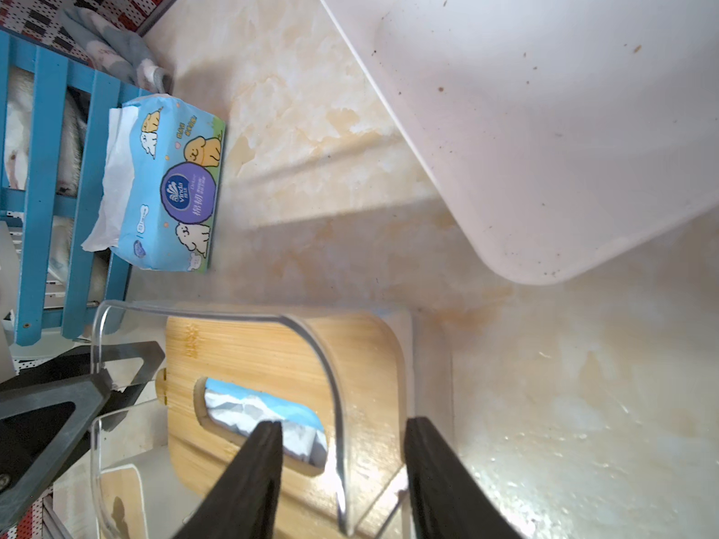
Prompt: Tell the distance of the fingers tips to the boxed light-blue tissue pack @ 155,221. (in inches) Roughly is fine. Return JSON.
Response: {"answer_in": 9}

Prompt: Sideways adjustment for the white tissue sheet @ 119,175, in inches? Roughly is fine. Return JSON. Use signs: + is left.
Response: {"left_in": 8}

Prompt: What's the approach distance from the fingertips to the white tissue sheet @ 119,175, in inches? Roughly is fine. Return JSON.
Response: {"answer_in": 9}

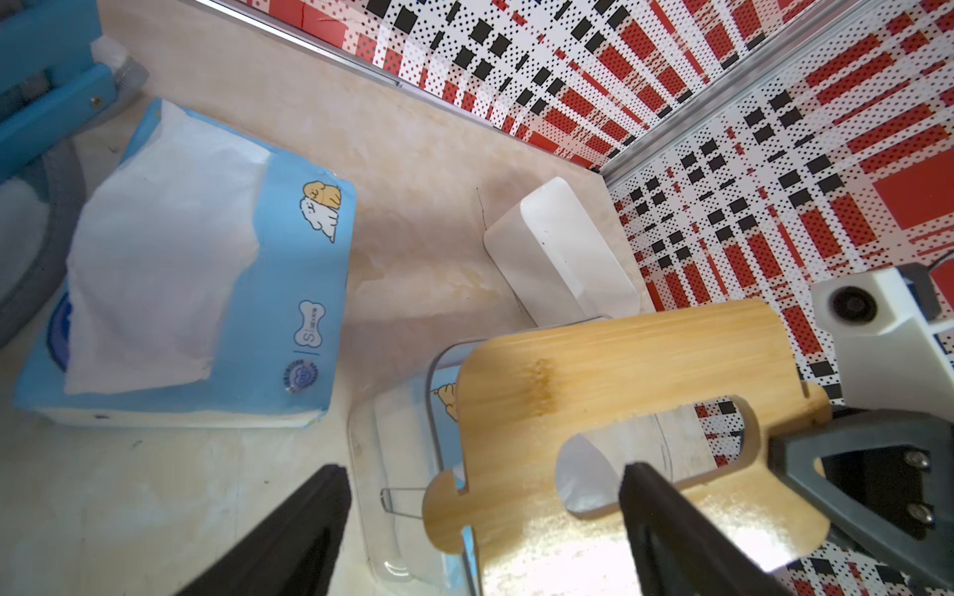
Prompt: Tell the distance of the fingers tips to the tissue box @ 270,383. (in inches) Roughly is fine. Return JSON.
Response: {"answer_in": 4}

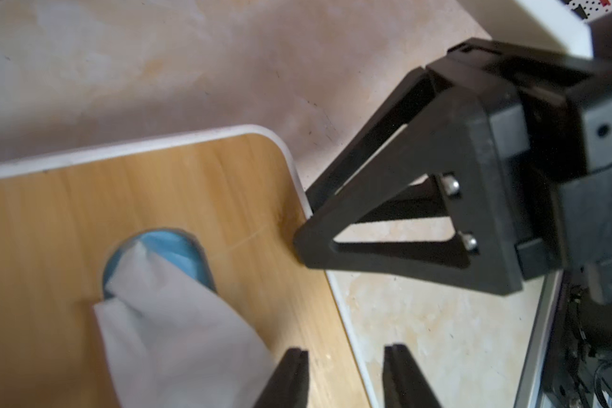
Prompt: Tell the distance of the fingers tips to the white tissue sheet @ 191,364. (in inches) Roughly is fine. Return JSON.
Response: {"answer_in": 2}

